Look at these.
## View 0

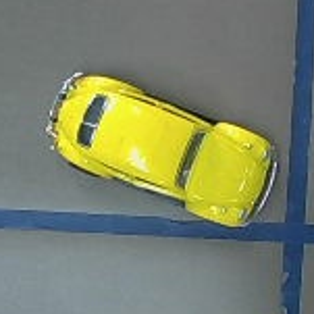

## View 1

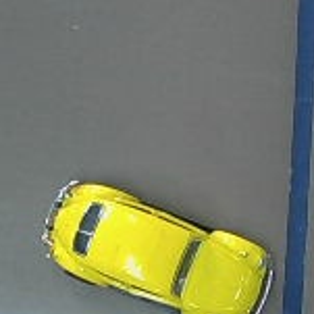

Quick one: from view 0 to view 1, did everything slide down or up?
Down
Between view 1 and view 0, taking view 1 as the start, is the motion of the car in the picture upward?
Yes
